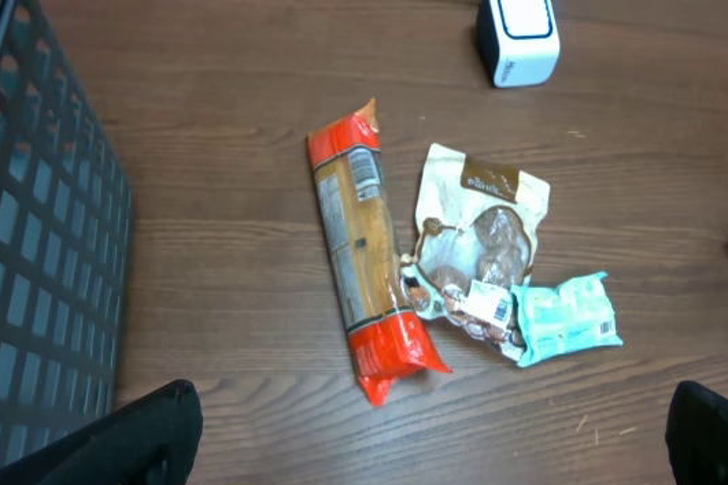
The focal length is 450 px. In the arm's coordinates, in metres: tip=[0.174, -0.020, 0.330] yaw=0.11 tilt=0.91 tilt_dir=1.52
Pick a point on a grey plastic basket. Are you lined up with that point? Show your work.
Grey plastic basket: at (58, 184)
Spot straight below the gripper: (349, 442)
Error right in the image: about -0.194 m
Error up in the image: about 0.137 m
Image right, in the arm's axes = (cos(yaw), sin(yaw)) = (cos(0.11), sin(0.11)) = (0.994, 0.110)
Image up, in the arm's axes = (-sin(yaw), cos(yaw)) = (-0.110, 0.994)
Move = error right * image right + error up * image up = -0.194 * (0.994, 0.110) + 0.137 * (-0.110, 0.994) = (-0.208, 0.115) m
Target = tip + move = (0.174, -0.020) + (-0.208, 0.115) = (-0.034, 0.095) m
Length of the move = sqrt((-0.208)^2 + 0.115^2) = 0.238 m
Lined up (within 0.02 m)? 0.238 >= 0.02, so no
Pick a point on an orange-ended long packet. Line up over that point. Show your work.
Orange-ended long packet: at (390, 340)
Spot straight below the gripper: (349, 442)
Error right in the image: about 0.026 m
Error up in the image: about 0.083 m
Image right, in the arm's axes = (cos(yaw), sin(yaw)) = (cos(0.11), sin(0.11)) = (0.994, 0.110)
Image up, in the arm's axes = (-sin(yaw), cos(yaw)) = (-0.110, 0.994)
Move = error right * image right + error up * image up = 0.026 * (0.994, 0.110) + 0.083 * (-0.110, 0.994) = (0.017, 0.085) m
Target = tip + move = (0.174, -0.020) + (0.017, 0.085) = (0.191, 0.065) m
Length of the move = sqrt(0.017^2 + 0.085^2) = 0.087 m
Lined up before moving (within 0.02 m)? 0.087 >= 0.02, so no
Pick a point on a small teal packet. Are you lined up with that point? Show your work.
Small teal packet: at (566, 321)
Spot straight below the gripper: (349, 442)
Error right in the image: about 0.210 m
Error up in the image: about 0.117 m
Image right, in the arm's axes = (cos(yaw), sin(yaw)) = (cos(0.11), sin(0.11)) = (0.994, 0.110)
Image up, in the arm's axes = (-sin(yaw), cos(yaw)) = (-0.110, 0.994)
Move = error right * image right + error up * image up = 0.210 * (0.994, 0.110) + 0.117 * (-0.110, 0.994) = (0.196, 0.139) m
Target = tip + move = (0.174, -0.020) + (0.196, 0.139) = (0.370, 0.119) m
Length of the move = sqrt(0.196^2 + 0.139^2) = 0.240 m
Lined up (within 0.02 m)? 0.240 >= 0.02, so no
